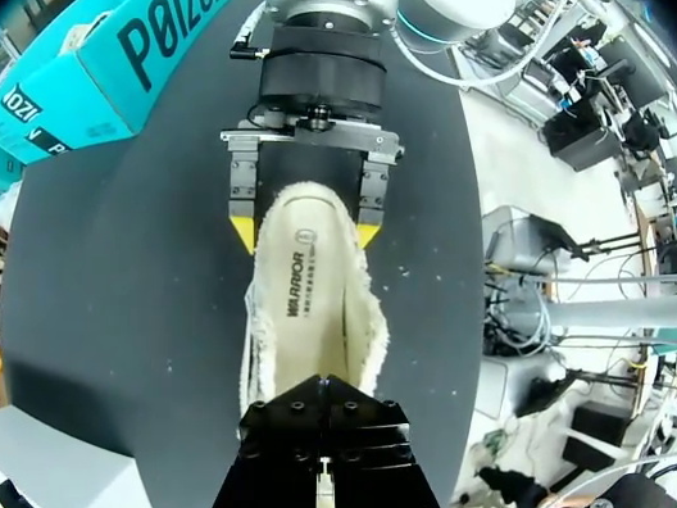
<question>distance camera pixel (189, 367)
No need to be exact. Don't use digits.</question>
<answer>Eight inches</answer>
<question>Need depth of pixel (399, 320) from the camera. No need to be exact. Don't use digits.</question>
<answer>Ten inches</answer>
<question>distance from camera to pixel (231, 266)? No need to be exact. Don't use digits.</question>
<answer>Nine inches</answer>
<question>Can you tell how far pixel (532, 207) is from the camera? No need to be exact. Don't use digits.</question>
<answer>Fifty-four inches</answer>
